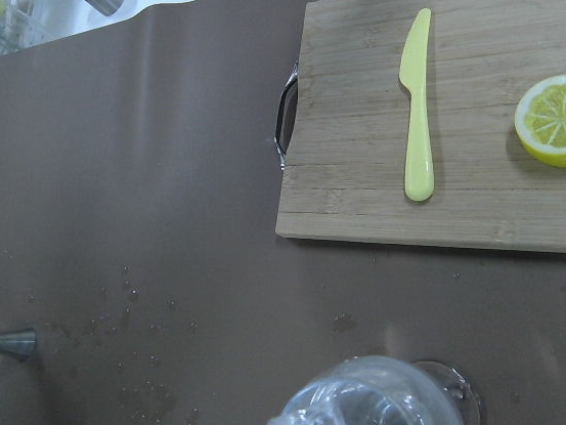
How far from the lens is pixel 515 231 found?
33.9cm

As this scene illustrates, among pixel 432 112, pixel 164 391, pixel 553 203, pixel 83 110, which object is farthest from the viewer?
pixel 83 110

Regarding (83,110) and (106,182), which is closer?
(106,182)

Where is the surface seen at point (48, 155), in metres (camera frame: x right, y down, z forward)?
(-0.316, -0.077, 0.630)

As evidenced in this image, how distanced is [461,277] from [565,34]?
19.8 centimetres

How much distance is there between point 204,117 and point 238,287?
195mm

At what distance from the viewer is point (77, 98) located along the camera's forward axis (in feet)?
2.073

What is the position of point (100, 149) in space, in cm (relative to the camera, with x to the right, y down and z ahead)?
(-22.7, -7.9, 58.5)

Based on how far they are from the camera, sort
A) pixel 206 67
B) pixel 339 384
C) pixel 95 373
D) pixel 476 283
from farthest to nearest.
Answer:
pixel 206 67, pixel 95 373, pixel 476 283, pixel 339 384

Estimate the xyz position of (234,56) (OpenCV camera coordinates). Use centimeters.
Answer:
(-5.3, -17.3, 52.1)

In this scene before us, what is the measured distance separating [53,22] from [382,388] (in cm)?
96.2

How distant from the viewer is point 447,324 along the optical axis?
359 millimetres

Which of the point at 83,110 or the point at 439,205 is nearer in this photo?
the point at 439,205

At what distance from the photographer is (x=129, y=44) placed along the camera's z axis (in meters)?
0.609

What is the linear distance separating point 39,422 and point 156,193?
0.283 m

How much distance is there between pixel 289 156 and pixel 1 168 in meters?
0.473

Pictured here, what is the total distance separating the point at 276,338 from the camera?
41.9 centimetres

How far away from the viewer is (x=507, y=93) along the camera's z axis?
1.194ft

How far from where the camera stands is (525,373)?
33.0 cm

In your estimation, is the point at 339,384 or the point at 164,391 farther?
the point at 164,391

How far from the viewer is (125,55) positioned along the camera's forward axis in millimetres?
608

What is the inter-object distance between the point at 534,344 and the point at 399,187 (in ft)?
0.480

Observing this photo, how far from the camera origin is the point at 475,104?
373 mm
